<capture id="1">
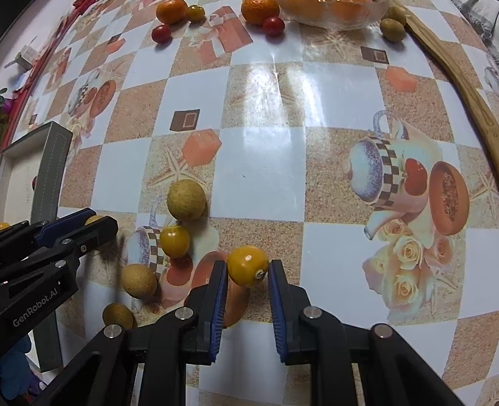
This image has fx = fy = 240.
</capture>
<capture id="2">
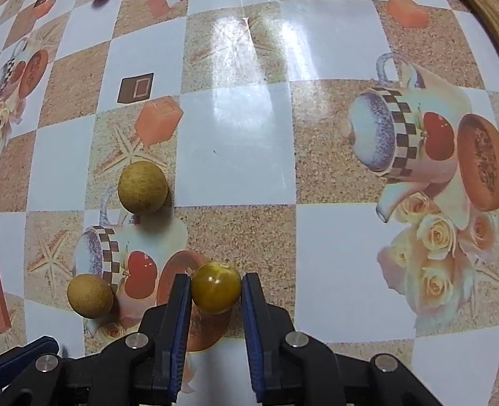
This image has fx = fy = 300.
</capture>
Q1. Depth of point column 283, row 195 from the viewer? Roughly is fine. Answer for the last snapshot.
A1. That's 6 inches.

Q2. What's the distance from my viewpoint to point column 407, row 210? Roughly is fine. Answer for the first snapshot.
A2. It's about 5 inches away.

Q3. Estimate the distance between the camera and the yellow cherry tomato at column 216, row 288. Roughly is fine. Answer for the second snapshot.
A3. I'd estimate 4 inches.

